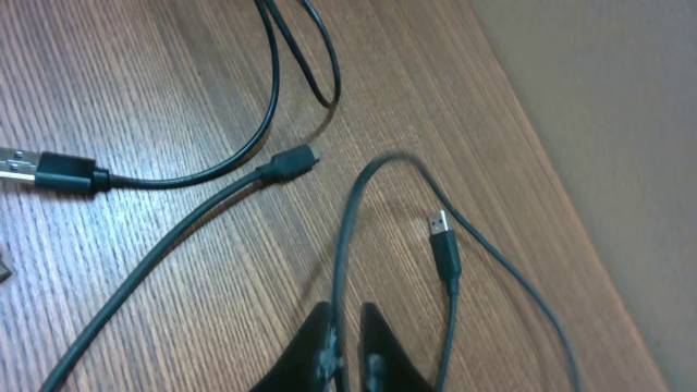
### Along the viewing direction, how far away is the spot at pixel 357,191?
around 20.7 cm

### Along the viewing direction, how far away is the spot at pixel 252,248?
around 16.7 cm

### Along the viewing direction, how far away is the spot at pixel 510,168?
around 28.6 cm

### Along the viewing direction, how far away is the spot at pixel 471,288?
around 22.2 cm

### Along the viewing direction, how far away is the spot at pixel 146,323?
around 13.7 cm

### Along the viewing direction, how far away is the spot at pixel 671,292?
around 26.8 cm

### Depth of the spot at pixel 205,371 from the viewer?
around 14.1 cm

